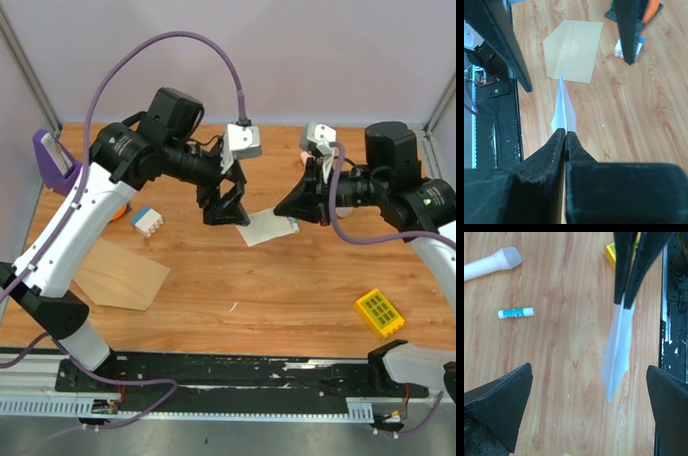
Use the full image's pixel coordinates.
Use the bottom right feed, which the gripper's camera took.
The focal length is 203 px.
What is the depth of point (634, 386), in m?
0.49
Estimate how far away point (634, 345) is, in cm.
50.0
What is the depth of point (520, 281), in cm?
50.7
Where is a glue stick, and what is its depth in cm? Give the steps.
Pixel: (515, 313)
Endpoints: (498, 314), (534, 311)
Span in the image = √((534 - 498)² + (314 - 311)²) = 36 px
Actual span ≈ 8.4 cm
Distance = focal length × actual span / span in the image = 203 × 8.4 / 36 = 47.4 cm
